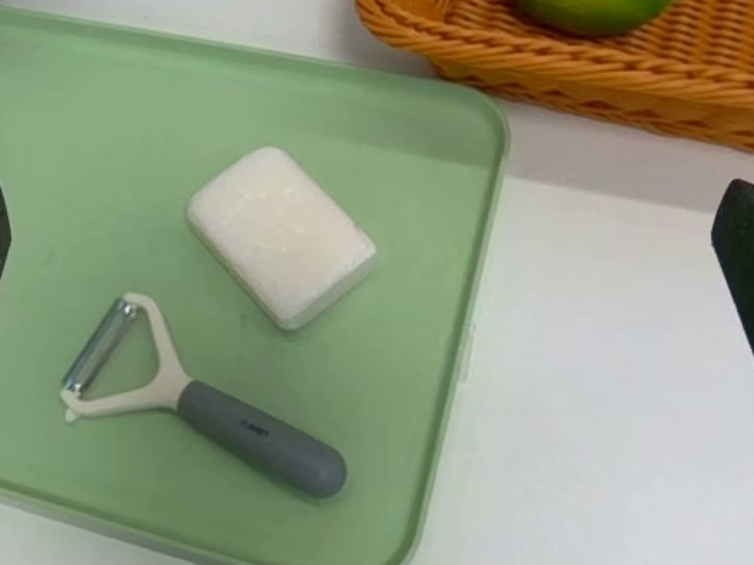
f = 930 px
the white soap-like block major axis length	88 mm
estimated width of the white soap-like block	61 mm
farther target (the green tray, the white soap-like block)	the green tray
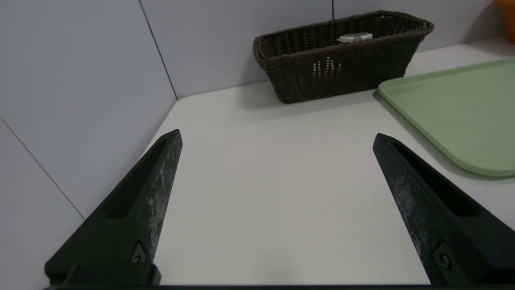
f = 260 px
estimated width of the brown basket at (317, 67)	257 mm
